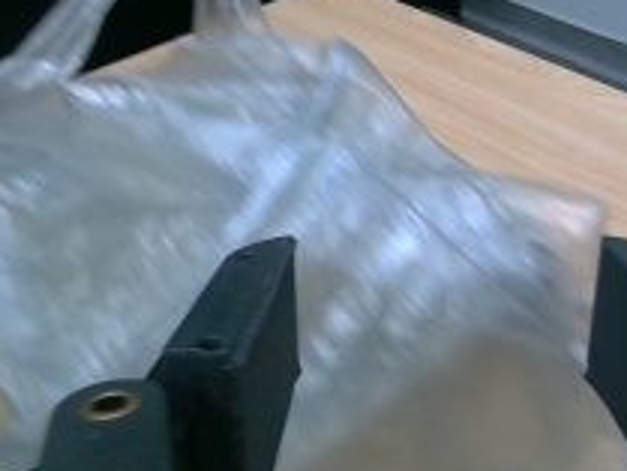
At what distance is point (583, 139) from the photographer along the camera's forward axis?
1.440ft

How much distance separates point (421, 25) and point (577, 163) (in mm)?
243

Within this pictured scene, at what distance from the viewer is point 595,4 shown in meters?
1.565

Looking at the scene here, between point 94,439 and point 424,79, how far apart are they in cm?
49.7

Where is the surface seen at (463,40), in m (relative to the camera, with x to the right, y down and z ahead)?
(0.133, -0.173, 0.566)

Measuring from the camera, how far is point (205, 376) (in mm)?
70

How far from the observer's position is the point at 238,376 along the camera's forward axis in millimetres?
70

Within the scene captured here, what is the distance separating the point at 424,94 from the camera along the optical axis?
506mm

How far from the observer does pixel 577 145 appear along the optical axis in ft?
1.425

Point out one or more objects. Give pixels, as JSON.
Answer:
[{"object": "bag", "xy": [211, 244]}]

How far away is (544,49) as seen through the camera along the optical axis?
1.674 meters

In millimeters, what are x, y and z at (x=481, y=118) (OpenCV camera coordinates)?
(125, -87, 474)

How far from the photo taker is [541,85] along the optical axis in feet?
1.627
